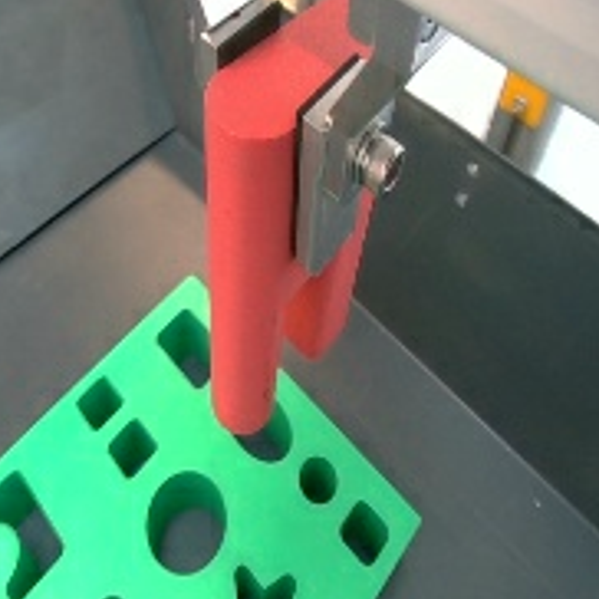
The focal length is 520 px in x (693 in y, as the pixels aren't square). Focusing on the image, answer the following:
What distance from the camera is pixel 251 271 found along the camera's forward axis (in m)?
0.14

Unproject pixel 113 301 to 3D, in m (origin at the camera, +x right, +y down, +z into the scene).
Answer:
(-0.177, 0.001, 0.474)

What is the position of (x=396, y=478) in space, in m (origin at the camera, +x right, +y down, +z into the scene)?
(0.077, 0.108, 0.417)

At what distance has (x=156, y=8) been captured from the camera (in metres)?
0.54

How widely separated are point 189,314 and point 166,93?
0.26 metres

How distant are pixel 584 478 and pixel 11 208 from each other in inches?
21.14

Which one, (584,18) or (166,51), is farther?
(166,51)

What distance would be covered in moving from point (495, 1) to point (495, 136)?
1.279 feet

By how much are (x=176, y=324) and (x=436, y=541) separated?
0.784ft

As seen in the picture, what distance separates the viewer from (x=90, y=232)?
20.21 inches

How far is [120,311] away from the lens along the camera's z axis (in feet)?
1.54

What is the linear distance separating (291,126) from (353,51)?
30 millimetres

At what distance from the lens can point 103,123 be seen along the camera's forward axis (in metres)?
0.54

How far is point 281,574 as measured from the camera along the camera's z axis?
32.4cm

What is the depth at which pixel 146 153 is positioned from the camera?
0.58 meters

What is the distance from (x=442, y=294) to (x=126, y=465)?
0.28 metres

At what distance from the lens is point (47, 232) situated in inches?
20.02

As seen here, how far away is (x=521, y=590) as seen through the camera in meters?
0.39

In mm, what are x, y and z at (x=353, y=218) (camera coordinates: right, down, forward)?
(15, -17, 147)

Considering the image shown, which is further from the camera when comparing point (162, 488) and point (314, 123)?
point (162, 488)

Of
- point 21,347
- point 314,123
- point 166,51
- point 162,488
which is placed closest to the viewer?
point 314,123

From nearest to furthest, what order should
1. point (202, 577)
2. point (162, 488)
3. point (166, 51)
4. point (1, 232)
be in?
point (202, 577), point (162, 488), point (1, 232), point (166, 51)

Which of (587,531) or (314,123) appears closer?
(314,123)
